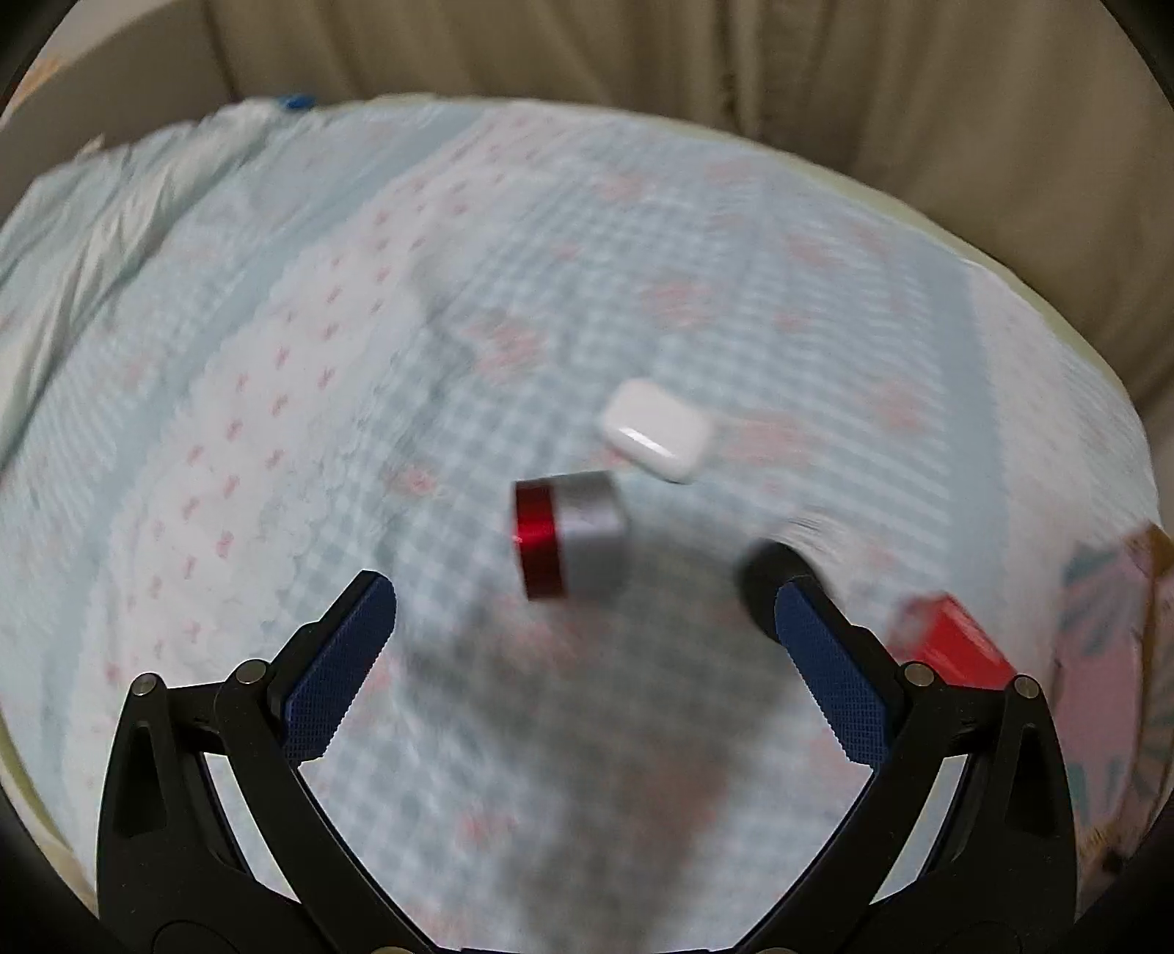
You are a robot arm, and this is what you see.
**Question:** Can you measure the blue checked bedsheet at 291,349 to the tape roll at 569,518? Use inches. Number only.
**Answer:** 9.4

**Question:** How wide does the tape roll measure? Use inches. Number only.
**Answer:** 1.7

**Question:** When you look at this photo, can you tell me which of the two, the blue checked bedsheet or the tape roll, is positioned farther away from the camera that took it?
**Answer:** blue checked bedsheet

